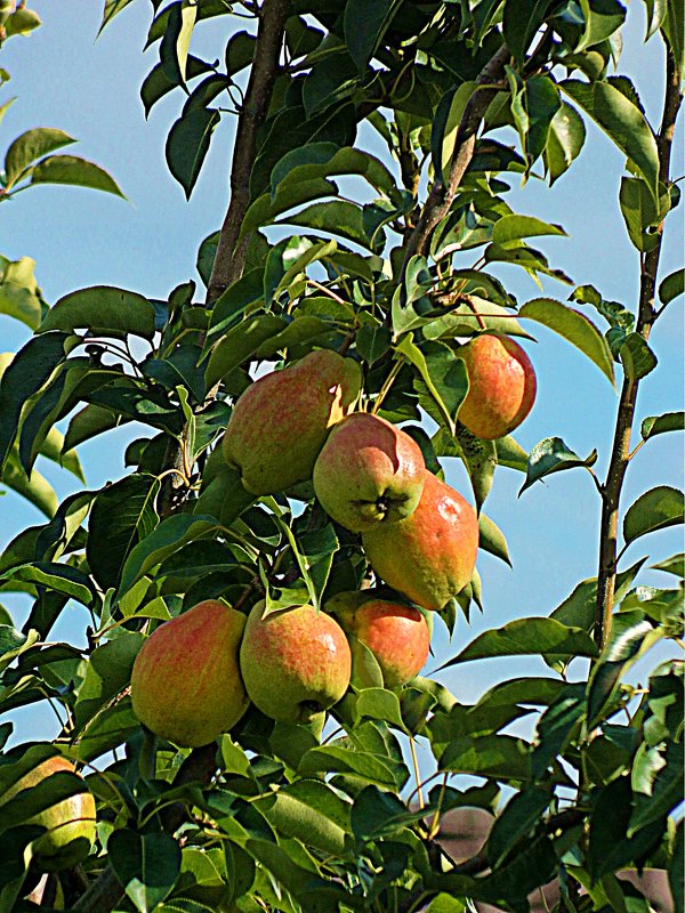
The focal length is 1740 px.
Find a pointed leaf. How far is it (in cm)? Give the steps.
Pixel: (571, 330)
Opposite edges: (532, 300), (612, 361)
Apparent span = √((612 − 532)² + (361 − 300)²) = 101 px
Actual span ≈ 6.3 cm
Distance = focal length × actual span ÷ apparent span = 1740 × 6.3 ÷ 101 = 108.5 cm
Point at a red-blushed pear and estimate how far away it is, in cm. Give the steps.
Pixel: (289, 420)
Opposite edges: (242, 482), (343, 357)
Apparent span = √((343 − 242)² + (482 − 357)²) = 161 px
Actual span ≈ 10.0 cm
Distance = focal length × actual span ÷ apparent span = 1740 × 10.0 ÷ 161 = 108.1 cm
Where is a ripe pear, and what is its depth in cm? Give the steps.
Pixel: (192, 676)
Opposite edges: (170, 741), (215, 599)
Apparent span = √((215 − 170)² + (741 − 599)²) = 149 px
Actual span ≈ 9.1 cm
Distance = focal length × actual span ÷ apparent span = 1740 × 9.1 ÷ 149 = 106.3 cm
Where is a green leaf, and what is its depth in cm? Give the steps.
Pixel: (528, 641)
Opposite edges: (441, 665), (589, 636)
Apparent span = √((589 − 441)² + (665 − 636)²) = 151 px
Actual span ≈ 8.9 cm
Distance = focal length × actual span ÷ apparent span = 1740 × 8.9 ÷ 151 = 102.6 cm
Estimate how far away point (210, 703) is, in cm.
105.8
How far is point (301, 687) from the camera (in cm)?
103.3
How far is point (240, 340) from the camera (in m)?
1.145
